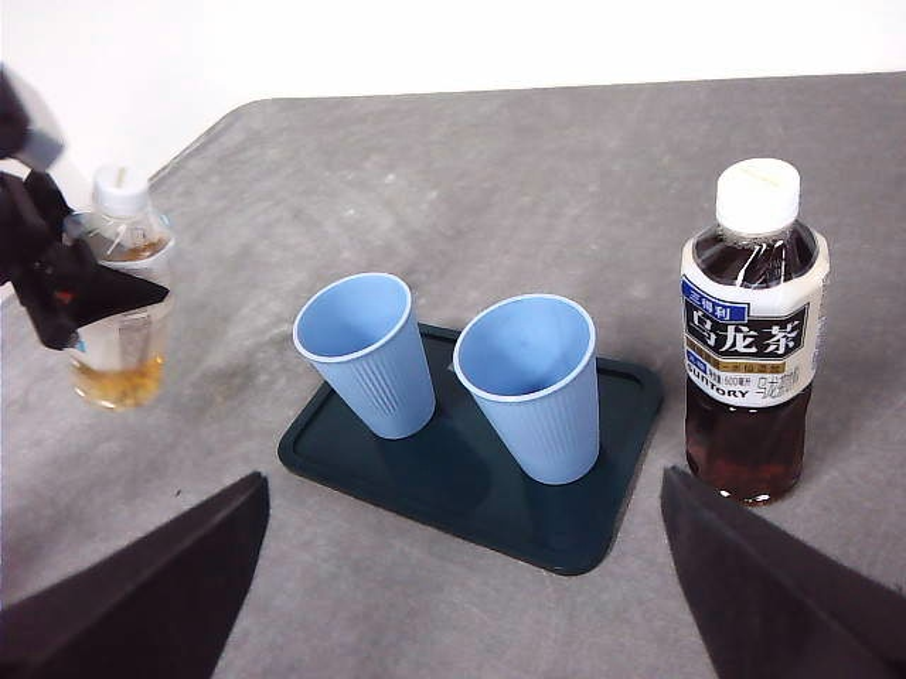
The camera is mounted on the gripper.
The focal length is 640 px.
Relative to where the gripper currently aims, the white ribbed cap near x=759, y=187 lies 117 mm right and 36 mm up.
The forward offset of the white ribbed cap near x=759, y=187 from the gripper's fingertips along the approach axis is 155 mm.
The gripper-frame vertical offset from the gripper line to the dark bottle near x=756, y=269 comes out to 3 mm up.
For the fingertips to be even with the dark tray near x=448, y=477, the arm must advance 273 mm.
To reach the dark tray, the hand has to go left.
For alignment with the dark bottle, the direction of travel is right.
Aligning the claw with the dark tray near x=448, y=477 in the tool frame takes 12 mm left and 179 mm down.
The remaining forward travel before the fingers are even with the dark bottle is 152 mm.
